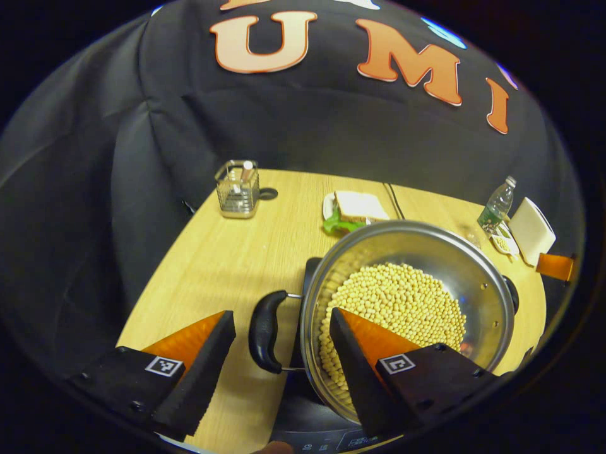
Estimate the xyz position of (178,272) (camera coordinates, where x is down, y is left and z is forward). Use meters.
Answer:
(0.090, 0.213, 0.294)

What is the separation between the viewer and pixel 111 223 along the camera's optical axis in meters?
0.42

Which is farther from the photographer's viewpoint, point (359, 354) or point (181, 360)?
point (359, 354)

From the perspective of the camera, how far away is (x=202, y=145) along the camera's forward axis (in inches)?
22.59

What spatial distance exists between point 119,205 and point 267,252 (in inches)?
21.58

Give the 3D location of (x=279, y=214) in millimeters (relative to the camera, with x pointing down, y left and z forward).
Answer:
(-32, 51, 431)

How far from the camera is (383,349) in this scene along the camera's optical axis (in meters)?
0.08

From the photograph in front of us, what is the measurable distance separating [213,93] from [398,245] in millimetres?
626

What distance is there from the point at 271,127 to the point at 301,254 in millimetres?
424

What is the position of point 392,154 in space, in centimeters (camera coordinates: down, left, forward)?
(-24.2, -27.6, 52.9)

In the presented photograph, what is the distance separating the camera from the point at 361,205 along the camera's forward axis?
41.0 cm

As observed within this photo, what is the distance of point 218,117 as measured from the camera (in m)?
0.49

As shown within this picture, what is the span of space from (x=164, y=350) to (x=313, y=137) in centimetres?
59.5

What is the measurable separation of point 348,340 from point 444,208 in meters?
0.60

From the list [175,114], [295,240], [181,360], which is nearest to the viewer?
[181,360]

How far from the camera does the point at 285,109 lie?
18.44 inches

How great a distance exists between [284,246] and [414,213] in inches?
13.98

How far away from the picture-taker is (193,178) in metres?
0.65

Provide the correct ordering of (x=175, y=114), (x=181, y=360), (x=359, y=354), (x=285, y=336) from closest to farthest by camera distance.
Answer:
(x=181, y=360) → (x=359, y=354) → (x=285, y=336) → (x=175, y=114)

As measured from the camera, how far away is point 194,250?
1.107ft

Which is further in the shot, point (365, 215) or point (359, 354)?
point (365, 215)

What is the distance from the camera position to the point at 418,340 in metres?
0.17

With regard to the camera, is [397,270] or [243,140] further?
[243,140]
